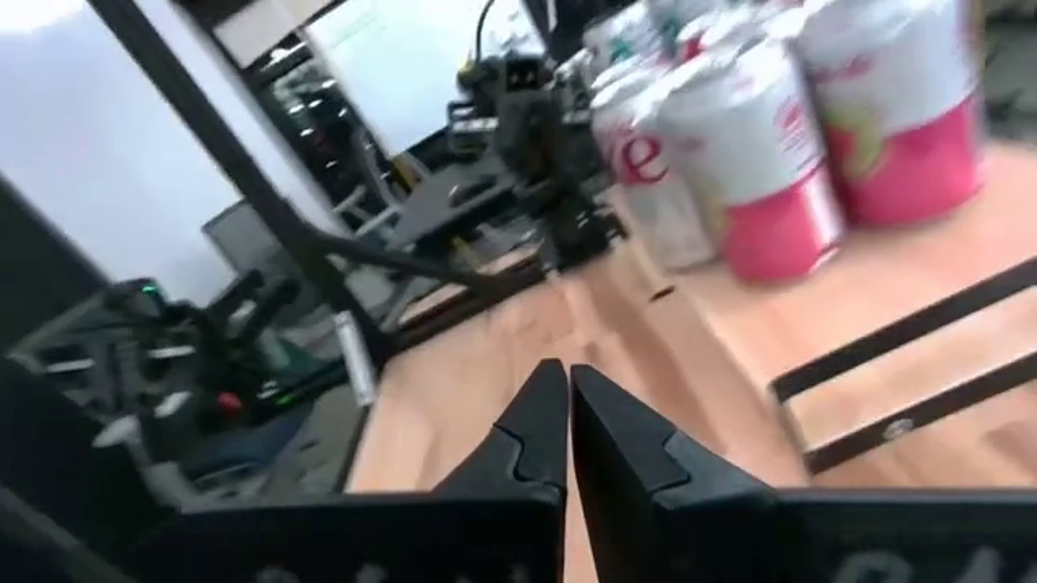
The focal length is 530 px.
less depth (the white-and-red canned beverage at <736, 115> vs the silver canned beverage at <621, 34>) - the white-and-red canned beverage
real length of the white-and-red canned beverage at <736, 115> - 12 cm
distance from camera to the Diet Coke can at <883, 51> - 23 cm
